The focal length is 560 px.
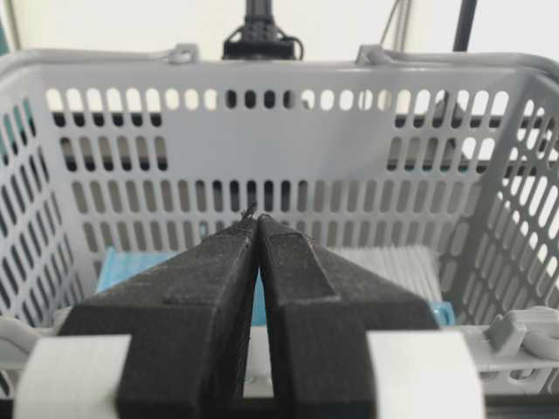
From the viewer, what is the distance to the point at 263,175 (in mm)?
455

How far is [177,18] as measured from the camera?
1.043 metres

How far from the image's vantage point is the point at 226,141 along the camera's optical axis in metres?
0.434

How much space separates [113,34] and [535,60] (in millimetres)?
861

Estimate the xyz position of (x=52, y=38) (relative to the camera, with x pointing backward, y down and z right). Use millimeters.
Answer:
(-1078, -326, -422)

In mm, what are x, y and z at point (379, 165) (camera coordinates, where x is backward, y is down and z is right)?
(-455, -33, 90)

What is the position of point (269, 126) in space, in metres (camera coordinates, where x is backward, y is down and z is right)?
(-0.427, -0.061, 0.000)

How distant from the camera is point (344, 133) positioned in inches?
17.11

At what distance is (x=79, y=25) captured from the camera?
106.2 cm

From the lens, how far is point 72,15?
3.451 ft

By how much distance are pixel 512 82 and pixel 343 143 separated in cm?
13.0

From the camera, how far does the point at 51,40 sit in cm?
108.0

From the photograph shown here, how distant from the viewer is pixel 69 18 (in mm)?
1055

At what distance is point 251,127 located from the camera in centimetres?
42.7
